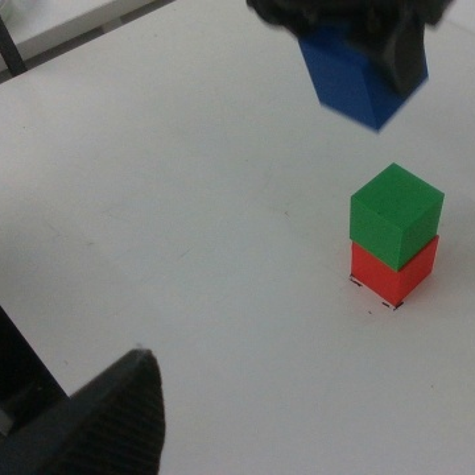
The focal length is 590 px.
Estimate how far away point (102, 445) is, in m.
0.090
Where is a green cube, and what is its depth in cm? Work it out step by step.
Pixel: (395, 205)
Opposite edges: (368, 251), (420, 178)
Size in pixels = √((420 - 368)² + (251 - 178)²) = 90 px
Real size ≈ 6.8 cm
Depth = focal length × real size / size in pixels = 590 × 6.8 / 90 = 44.6 cm
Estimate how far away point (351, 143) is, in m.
0.621
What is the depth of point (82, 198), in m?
0.579
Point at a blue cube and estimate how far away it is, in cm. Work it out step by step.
Pixel: (354, 91)
Opposite edges: (306, 36), (384, 123)
Size in pixels = √((384 - 306)² + (123 - 36)²) = 117 px
Real size ≈ 6.4 cm
Depth = focal length × real size / size in pixels = 590 × 6.4 / 117 = 32.3 cm
